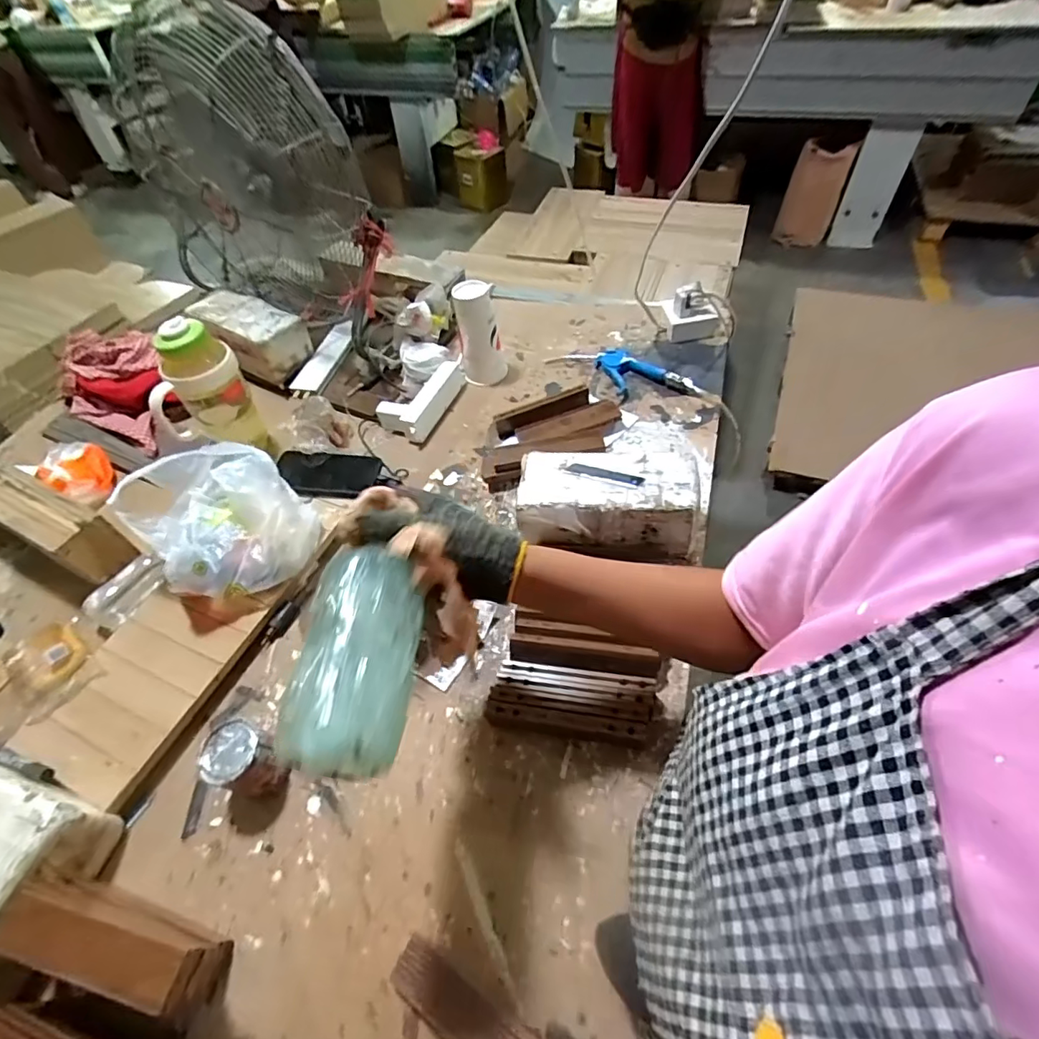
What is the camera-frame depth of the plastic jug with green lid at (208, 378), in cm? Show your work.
Edges: (173, 317), (275, 457)
Actual size across the view ≈ 27.5 cm
Size in pixels = sqrt((275 - 173)^2 + (457 - 317)^2) = 173 px
Focal length ≈ 530 px
Distance from the camera = focal length * actual size / size in pixels = 530 * 27.5 / 173 = 84.2 cm
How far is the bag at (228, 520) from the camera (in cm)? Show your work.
Edges: (172, 455), (272, 590)
Actual size across the view ≈ 22.6 cm
Size in pixels = sqrt((272 - 172)^2 + (590 - 455)^2) = 168 px
Distance from the camera = focal length * actual size / size in pixels = 530 * 22.6 / 168 = 71.3 cm
